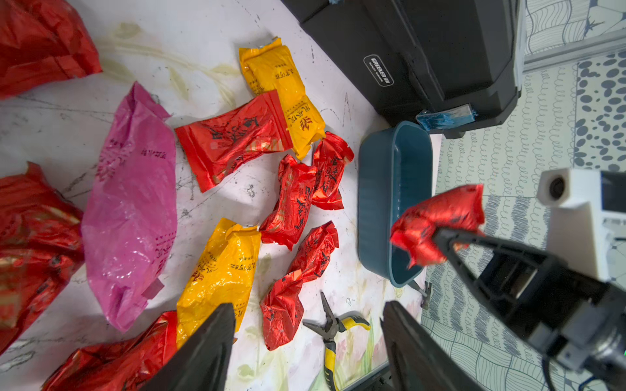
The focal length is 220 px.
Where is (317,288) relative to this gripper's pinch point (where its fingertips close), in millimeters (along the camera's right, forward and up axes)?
(13, 218, -80)

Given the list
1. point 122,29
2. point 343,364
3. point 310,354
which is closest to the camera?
point 122,29

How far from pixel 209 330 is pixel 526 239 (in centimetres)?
73.7

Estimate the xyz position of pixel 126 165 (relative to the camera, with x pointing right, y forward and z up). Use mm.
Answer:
(-105, 127, 14)

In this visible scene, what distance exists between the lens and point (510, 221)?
56.7cm

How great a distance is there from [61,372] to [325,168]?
0.259 m

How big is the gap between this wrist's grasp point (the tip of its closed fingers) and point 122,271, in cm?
10.9

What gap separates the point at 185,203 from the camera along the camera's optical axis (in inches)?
7.62

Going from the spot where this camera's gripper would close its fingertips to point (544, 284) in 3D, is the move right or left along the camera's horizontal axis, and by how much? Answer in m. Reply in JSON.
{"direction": "right", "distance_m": 0.188}

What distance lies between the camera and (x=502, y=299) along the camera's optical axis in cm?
18.6

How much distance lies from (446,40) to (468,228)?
7.26 inches

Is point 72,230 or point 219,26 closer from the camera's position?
point 72,230

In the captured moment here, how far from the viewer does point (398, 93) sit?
329mm

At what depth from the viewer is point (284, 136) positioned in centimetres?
21.0

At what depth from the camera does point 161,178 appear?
15.7 cm

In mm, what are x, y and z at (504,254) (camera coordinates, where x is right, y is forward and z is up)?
(178, 199, -54)

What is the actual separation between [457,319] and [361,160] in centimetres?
55.3

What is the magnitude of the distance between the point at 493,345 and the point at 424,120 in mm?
574

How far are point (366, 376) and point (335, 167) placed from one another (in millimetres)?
385

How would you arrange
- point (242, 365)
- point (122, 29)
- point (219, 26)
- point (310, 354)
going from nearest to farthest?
point (122, 29) < point (219, 26) < point (242, 365) < point (310, 354)

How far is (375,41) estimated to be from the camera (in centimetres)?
25.4

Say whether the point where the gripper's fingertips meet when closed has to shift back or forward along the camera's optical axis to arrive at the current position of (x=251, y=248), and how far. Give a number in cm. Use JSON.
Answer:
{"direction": "forward", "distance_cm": 10.4}

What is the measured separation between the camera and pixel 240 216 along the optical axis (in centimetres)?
22.9

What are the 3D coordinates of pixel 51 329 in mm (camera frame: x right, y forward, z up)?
(-168, 143, -85)

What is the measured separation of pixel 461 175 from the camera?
66.7 cm

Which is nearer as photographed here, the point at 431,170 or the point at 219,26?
the point at 219,26

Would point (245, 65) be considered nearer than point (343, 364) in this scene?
Yes
